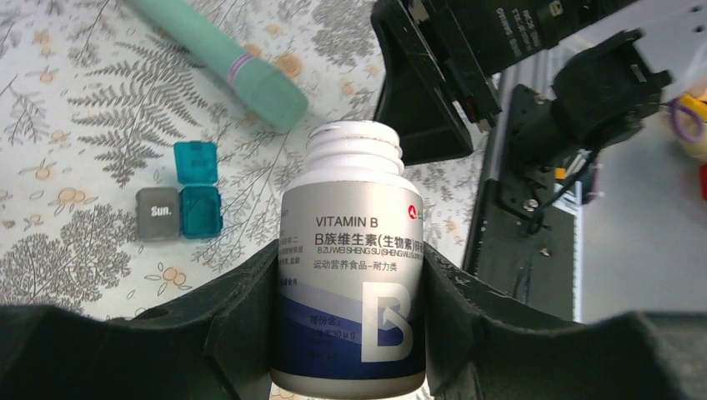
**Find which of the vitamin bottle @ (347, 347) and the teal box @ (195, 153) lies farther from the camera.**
the teal box

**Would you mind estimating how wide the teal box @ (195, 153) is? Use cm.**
2.5 centimeters

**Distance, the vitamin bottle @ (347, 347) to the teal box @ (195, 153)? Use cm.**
20.8 centimeters

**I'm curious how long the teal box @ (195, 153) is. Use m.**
0.072 meters

